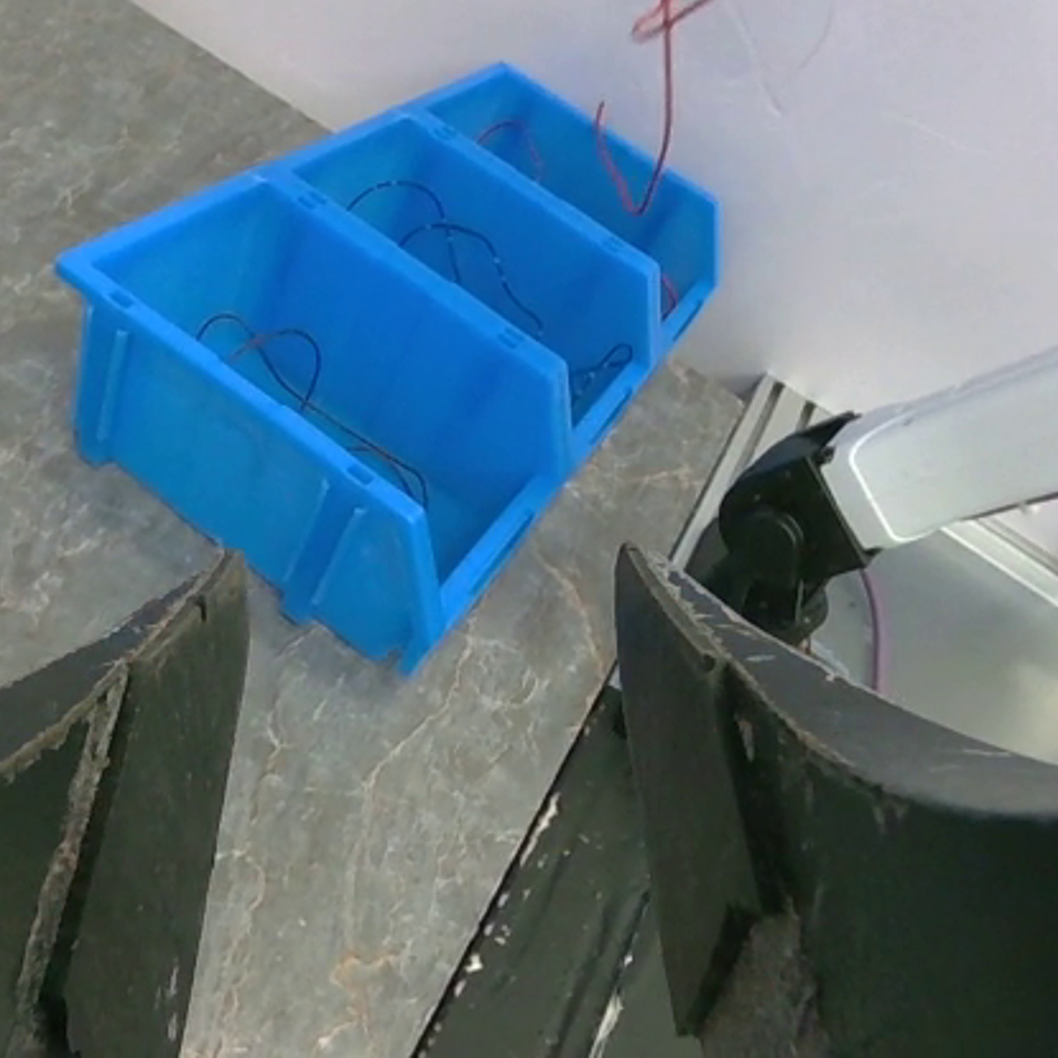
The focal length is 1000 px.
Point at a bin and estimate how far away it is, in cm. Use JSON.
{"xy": [225, 383], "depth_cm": 43.2}
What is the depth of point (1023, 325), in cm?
71.5
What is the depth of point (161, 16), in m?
0.910
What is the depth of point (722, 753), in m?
0.092
